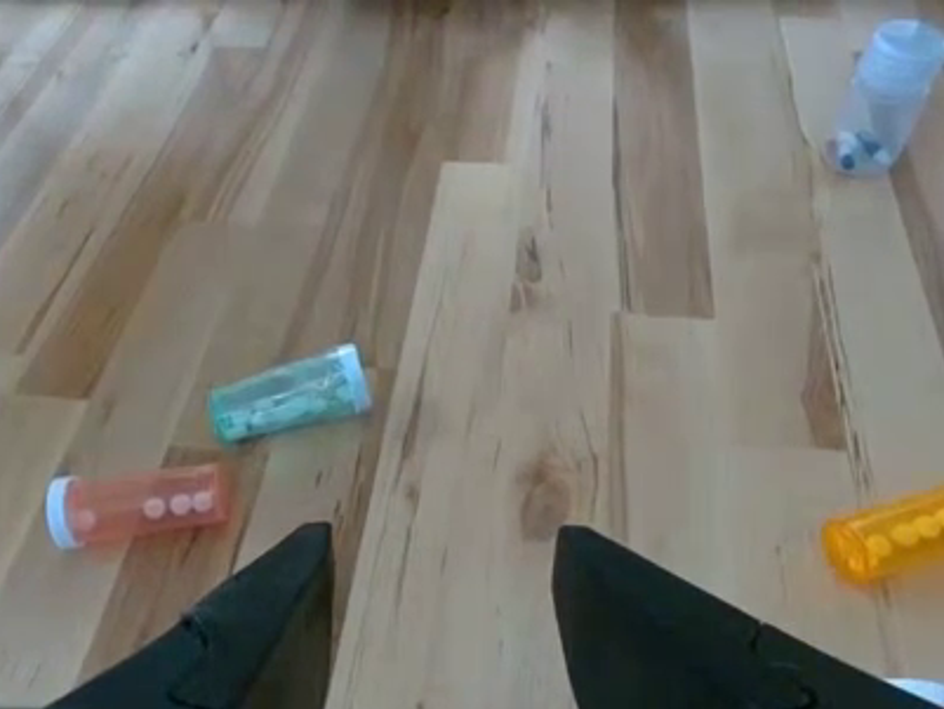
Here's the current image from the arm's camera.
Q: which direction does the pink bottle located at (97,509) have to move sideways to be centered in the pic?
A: Right
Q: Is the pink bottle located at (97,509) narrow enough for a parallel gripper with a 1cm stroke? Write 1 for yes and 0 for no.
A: 0
